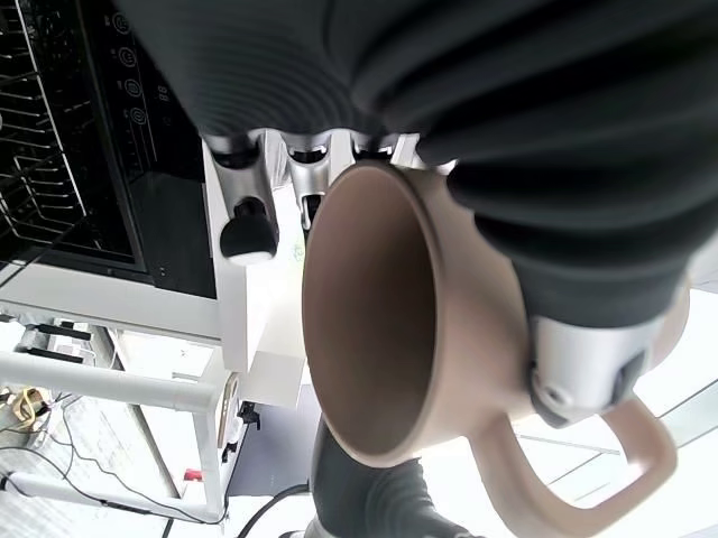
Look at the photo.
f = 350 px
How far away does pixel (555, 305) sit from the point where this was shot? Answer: Estimated at 6.8 cm.
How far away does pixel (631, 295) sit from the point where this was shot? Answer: Estimated at 6.1 cm.
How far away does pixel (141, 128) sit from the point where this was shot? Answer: Estimated at 39.3 cm.
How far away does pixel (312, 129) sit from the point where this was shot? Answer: Estimated at 9.4 cm.
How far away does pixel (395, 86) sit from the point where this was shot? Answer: Estimated at 6.1 cm.
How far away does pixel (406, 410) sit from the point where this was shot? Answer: Estimated at 12.3 cm.
